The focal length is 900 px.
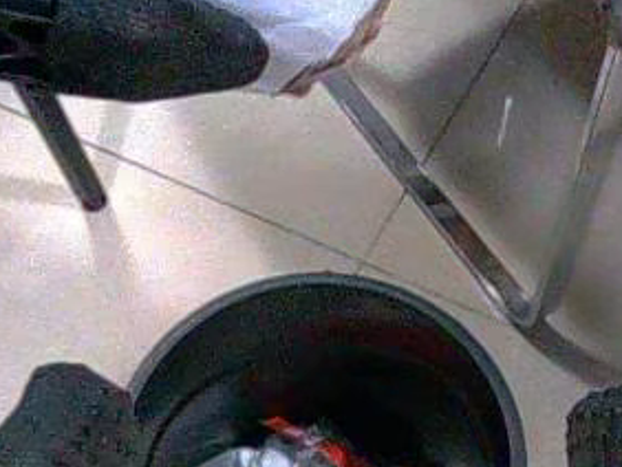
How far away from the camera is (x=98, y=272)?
848mm

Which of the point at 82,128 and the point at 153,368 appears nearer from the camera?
the point at 153,368

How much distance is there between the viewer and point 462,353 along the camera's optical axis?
20.77 inches

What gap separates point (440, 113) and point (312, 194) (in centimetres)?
16.1

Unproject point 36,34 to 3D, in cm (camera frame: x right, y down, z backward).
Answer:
(-5.7, -4.1, -18.9)

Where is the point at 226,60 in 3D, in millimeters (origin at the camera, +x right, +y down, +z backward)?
(-19, -39, -209)

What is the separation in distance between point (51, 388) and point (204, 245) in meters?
0.764

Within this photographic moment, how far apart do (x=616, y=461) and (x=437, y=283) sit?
2.374 ft

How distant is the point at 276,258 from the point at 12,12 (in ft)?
2.169

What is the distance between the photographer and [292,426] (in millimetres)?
670

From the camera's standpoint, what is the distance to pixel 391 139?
90.0cm

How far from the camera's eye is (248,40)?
0.210 metres

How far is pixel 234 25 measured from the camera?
0.680ft

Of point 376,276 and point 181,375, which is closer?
point 181,375

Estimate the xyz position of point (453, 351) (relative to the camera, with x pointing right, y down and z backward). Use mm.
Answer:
(87, 73, -540)

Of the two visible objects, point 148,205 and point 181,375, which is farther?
point 148,205

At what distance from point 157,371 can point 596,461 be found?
46.7 centimetres

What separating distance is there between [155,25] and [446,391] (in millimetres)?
433

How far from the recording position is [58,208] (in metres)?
0.888

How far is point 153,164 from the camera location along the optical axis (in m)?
0.908

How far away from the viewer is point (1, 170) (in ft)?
3.005
